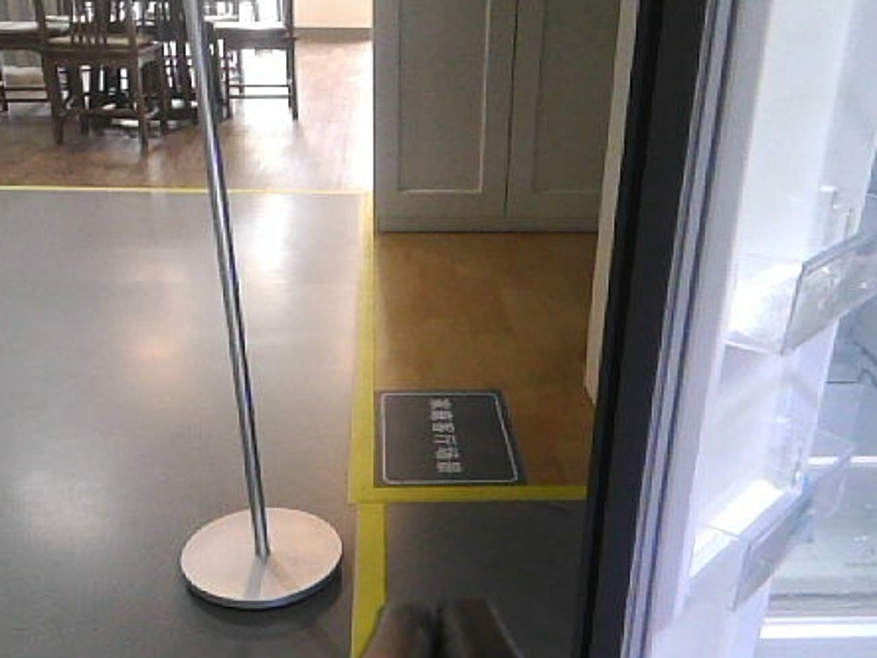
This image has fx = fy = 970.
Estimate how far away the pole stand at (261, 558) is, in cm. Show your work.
Physical size ≈ 26.8 cm
Edge pixels: (182, 558), (340, 558)
Apparent size = 340 − 182 = 158 px
Distance from the camera = focal length × physical size / apparent size = 970 × 26.8 / 158 = 164.5 cm
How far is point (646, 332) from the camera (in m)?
0.855
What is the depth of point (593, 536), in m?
0.970
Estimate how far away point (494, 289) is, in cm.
305.0
